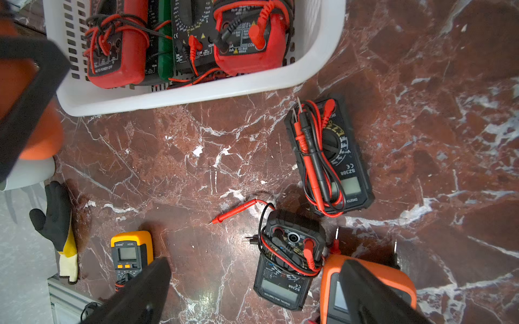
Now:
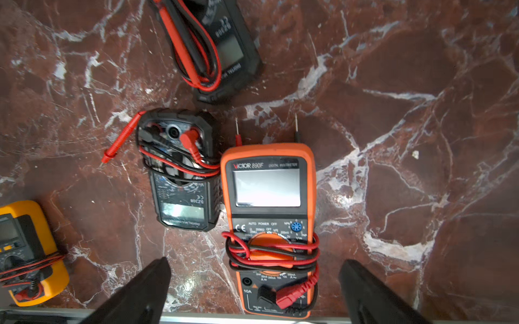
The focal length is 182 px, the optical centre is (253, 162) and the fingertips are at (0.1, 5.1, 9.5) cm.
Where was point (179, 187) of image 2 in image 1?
[282, 274]
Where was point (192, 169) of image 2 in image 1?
[300, 268]
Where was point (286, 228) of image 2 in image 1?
out of view
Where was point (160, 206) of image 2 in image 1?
[261, 281]
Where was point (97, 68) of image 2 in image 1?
[226, 156]
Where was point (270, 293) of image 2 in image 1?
out of view
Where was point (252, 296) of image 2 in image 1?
out of view
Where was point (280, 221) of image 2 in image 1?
out of view
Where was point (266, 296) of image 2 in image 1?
out of view
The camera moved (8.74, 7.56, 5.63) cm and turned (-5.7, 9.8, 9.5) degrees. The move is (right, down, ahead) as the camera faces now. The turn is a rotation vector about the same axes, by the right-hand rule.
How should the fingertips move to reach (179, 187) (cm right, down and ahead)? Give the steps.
Same point in image 1: (282, 274)
Lens distortion: small
With the camera's turn undone = (282, 274) rotated by (5.7, -9.8, -9.5) degrees = (265, 245)
Shift in x = 265 − 179 = 86 px
Pixels from centre = 265 − 253 = 12 px
Depth = (focal length × move right − pixels from centre × move ahead) / shift = (182 × 8.74 − 12 × 5.63) / 86 = (1590.68 − 67.56) / 86 = 1523.12 / 86 = 17.7 cm
Right of the camera = (x − centre x) × depth / focal length = (179 − 253) × 17.7 / 182 = -7.2 cm
Down from the camera = (y − centre y) × depth / focal length = (187 − 162) × 17.7 / 182 = 2.4 cm
Offset = (right, down, depth) − fingertips = (-7.2, 2.4, 17.7) − (0.1, 5.1, 9.5) = (-7.3, -2.7, 8.2) cm
Between the fingers? no
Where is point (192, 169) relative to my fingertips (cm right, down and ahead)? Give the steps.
Same point in image 1: (300, 268)
Lens distortion: small
With the camera's turn undone = (300, 268) rotated by (5.7, -9.8, -9.5) degrees = (280, 236)
Shift in x = 280 − 192 = 88 px
Pixels from centre = 280 − 253 = 27 px
Depth = (focal length × move right − pixels from centre × move ahead) / shift = (182 × 8.74 − 27 × 5.63) / 88 = (1590.68 − 152.01) / 88 = 1438.67 / 88 = 16.3 cm
Right of the camera = (x − centre x) × depth / focal length = (192 − 253) × 16.3 / 182 = -5.5 cm
Down from the camera = (y − centre y) × depth / focal length = (169 − 162) × 16.3 / 182 = 0.6 cm
Offset = (right, down, depth) − fingertips = (-5.5, 0.6, 16.3) − (0.1, 5.1, 9.5) = (-5.6, -4.5, 6.8) cm
Between the fingers? no
